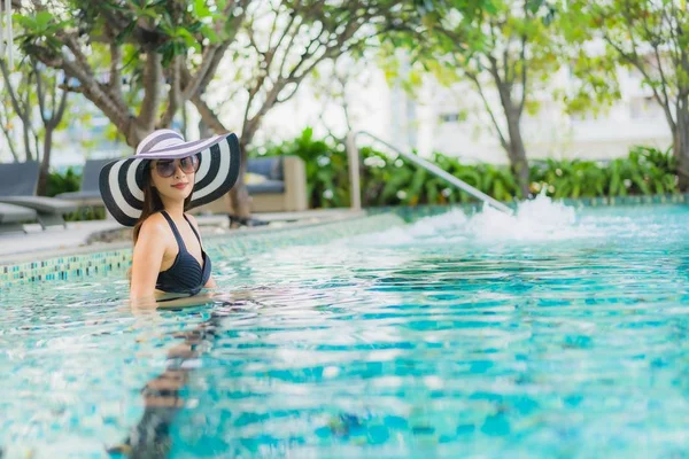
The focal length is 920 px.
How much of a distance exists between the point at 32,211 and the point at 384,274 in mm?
5482

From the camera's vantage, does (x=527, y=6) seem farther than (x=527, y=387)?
Yes

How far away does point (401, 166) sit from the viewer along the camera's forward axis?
1589 cm

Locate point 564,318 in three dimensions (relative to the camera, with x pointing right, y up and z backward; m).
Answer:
(0.77, -0.31, -3.21)

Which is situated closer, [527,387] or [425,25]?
[527,387]

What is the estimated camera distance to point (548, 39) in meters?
14.7

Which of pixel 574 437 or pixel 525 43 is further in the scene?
pixel 525 43

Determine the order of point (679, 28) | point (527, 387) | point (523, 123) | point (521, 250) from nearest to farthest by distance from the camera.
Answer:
point (527, 387)
point (521, 250)
point (679, 28)
point (523, 123)

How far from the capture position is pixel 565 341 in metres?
2.79

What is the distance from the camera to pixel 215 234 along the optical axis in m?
8.05

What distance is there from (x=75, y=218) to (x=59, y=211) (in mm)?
5498

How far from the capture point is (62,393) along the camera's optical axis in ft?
8.17

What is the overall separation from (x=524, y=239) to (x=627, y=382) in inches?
202

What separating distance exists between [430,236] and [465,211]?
173 inches

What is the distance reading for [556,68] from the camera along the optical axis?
1544 centimetres

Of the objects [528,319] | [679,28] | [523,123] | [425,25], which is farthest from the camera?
[523,123]

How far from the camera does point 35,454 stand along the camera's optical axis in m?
1.98

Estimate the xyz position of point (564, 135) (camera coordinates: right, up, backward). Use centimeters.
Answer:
(727, 309, -3028)

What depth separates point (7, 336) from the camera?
3.48 metres

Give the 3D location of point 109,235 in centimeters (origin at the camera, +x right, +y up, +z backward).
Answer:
(-238, -6, -927)

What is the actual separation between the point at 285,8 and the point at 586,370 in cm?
796

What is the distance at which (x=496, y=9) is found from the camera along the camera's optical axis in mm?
7625

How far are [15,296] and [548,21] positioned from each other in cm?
488
